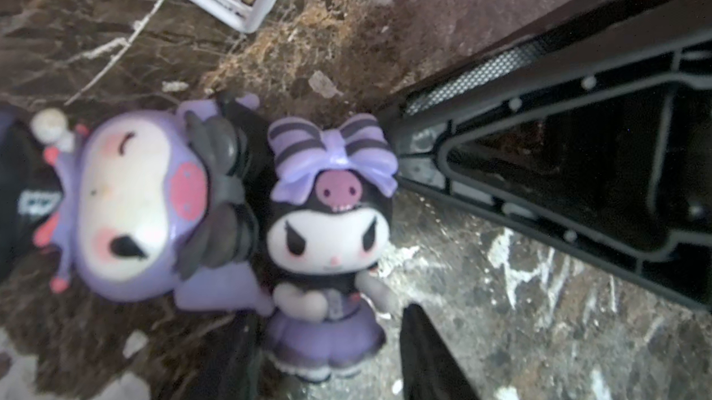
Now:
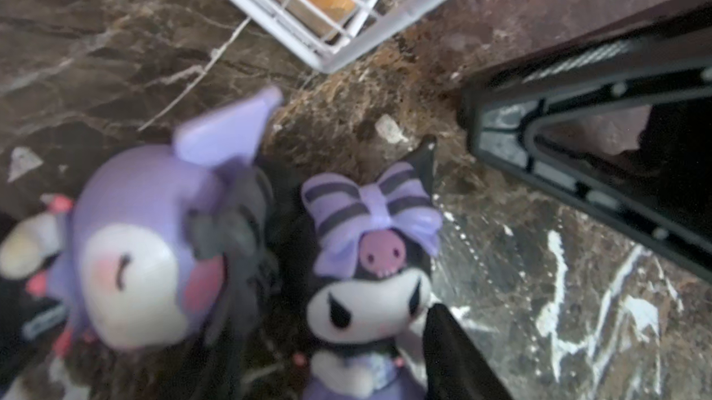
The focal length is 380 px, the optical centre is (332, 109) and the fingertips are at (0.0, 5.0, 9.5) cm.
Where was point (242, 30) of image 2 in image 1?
[164, 1]
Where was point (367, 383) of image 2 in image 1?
[321, 308]
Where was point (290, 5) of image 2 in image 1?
out of view
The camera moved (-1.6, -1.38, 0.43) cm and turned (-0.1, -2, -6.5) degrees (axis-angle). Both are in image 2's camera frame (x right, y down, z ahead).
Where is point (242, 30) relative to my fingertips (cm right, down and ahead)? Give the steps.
Same point in image 1: (164, 1)
Lens distortion: small
Corrected for the turn = (164, 1) rotated by (0.1, 2, 6.5) degrees = (193, -16)
Disparity in x = 193 - 242 = -49 px
Pixels from centre = 193 - 332 = -139 px
Depth = (focal length · move right - pixels from centre · move ahead) / disparity = (380 · (-1.6) - (-139) · 0.43) / (-49) = (-608 - (-59.77)) / (-49) = -548.23 / (-49) = 11.2 cm
Right of the camera = (x - centre x) · depth / focal length = (242 - 332) · 11.2 / 380 = -2.7 cm
Down from the camera = (y - centre y) · depth / focal length = (30 - 109) · 11.2 / 380 = -2.3 cm
Offset = (right, down, depth) - fingertips = (-2.7, -2.3, 11.2) - (0.0, 5.0, 9.5) = (-2.7, -7.3, 1.7) cm
Between the fingers? no
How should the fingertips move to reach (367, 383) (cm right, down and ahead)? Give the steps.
Same point in image 1: (321, 308)
Lens distortion: small
Corrected for the turn = (321, 308) rotated by (0.1, 2, 6.5) degrees = (312, 305)
Disparity in y = 305 - 383 = -78 px
Pixels from centre = 305 - 109 = 196 px
Depth = (focal length · move down - pixels from centre · move ahead) / disparity = (380 · (-1.38) - 196 · 0.43) / (-78) = (-524.4 - 84.28) / (-78) = -608.68 / (-78) = 7.8 cm
Right of the camera ≈ 0.7 cm
Down from the camera ≈ 5.3 cm
Offset = (right, down, depth) - fingertips = (0.7, 5.3, 7.8) - (0.0, 5.0, 9.5) = (0.7, 0.3, -1.7) cm
Between the fingers? yes
